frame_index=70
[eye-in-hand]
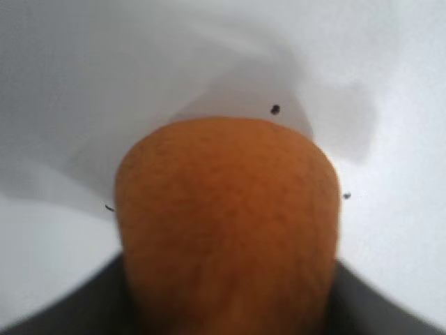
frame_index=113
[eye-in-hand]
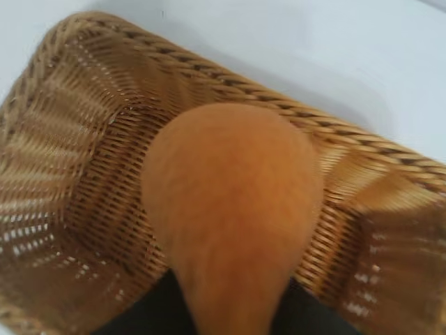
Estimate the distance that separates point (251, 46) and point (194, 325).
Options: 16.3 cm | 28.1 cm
16.3 cm
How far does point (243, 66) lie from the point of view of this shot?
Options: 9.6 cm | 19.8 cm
19.8 cm
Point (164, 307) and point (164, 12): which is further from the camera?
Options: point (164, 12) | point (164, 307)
point (164, 12)
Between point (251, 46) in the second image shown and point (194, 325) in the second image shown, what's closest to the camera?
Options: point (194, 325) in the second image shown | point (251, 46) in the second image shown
point (194, 325) in the second image shown
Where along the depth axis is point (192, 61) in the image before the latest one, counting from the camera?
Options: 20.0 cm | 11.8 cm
11.8 cm
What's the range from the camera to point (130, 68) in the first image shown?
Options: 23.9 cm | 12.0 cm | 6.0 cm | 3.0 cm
12.0 cm
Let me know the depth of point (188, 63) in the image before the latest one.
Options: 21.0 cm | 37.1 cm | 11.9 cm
11.9 cm
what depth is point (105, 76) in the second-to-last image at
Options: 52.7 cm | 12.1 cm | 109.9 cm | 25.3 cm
12.1 cm
